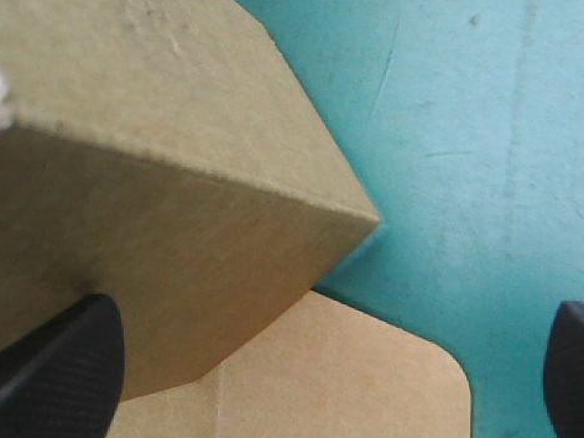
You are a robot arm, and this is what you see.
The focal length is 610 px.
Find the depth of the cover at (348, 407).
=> About 24.2 centimetres from the camera.
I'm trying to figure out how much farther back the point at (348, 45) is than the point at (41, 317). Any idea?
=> Around 13.3 centimetres, I think.
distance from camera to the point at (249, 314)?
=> Approximately 22.0 centimetres.
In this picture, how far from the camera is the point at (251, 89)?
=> Estimated at 18.3 centimetres.
